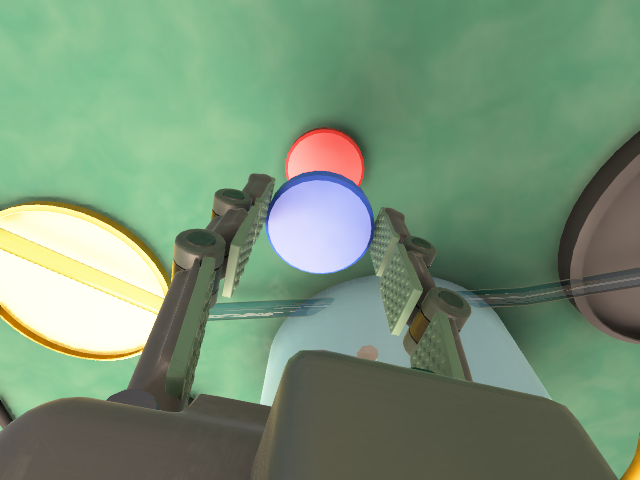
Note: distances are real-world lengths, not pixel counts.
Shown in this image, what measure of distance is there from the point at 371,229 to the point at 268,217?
5.6 centimetres

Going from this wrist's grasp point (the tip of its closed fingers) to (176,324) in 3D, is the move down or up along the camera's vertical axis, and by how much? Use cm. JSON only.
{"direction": "down", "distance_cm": 2.6}

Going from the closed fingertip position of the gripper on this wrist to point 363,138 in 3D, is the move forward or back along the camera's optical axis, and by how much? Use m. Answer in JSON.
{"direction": "forward", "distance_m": 0.084}

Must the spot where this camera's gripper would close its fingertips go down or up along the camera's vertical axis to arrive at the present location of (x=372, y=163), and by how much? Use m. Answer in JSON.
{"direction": "up", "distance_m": 0.054}

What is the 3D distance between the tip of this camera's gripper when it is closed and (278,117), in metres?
0.119

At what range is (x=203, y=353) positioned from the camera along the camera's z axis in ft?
1.211

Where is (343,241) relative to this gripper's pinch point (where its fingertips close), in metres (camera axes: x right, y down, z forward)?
(0.011, 0.007, 0.017)

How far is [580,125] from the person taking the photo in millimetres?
249

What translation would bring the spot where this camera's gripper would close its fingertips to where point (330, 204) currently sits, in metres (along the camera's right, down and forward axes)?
(0.004, -0.013, 0.007)

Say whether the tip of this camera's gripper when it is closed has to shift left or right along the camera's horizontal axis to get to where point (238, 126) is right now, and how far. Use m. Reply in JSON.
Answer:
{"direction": "left", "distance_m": 0.062}

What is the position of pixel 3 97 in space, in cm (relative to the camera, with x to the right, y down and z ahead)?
(-22.8, -10.3, 24.7)

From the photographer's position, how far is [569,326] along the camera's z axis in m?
0.341

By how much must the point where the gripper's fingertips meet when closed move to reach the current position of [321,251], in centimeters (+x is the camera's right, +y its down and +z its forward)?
(-0.1, 1.2, 2.0)

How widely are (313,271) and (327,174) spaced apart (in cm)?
5.7

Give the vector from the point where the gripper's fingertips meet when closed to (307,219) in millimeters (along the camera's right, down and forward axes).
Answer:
(-8, -5, 11)

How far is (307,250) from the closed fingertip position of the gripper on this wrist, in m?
0.025

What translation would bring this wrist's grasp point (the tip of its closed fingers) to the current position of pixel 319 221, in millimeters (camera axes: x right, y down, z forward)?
(-2, -4, 11)

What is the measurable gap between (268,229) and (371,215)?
56 millimetres

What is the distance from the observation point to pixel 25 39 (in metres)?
0.229

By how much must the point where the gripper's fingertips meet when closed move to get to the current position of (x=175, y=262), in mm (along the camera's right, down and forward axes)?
(-48, 13, -62)
